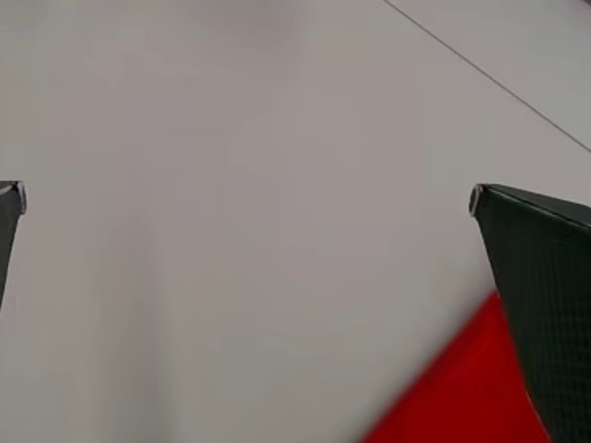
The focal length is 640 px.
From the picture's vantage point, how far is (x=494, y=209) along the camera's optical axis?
4.10 inches

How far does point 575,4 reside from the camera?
1.694ft

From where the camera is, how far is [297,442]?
0.603ft

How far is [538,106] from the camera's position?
37.0 cm

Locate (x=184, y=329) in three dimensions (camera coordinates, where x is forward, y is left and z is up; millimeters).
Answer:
(195, 34, -33)

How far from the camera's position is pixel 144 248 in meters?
0.210

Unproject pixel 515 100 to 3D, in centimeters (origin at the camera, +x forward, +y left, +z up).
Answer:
(36.9, -12.2, 6.8)

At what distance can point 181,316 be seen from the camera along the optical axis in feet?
0.648

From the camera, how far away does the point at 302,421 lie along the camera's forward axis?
0.619 feet

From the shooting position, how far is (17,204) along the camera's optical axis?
0.098 meters

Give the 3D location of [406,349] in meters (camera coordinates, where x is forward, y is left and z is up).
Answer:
(0.218, -0.035, -0.041)

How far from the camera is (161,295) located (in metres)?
0.200
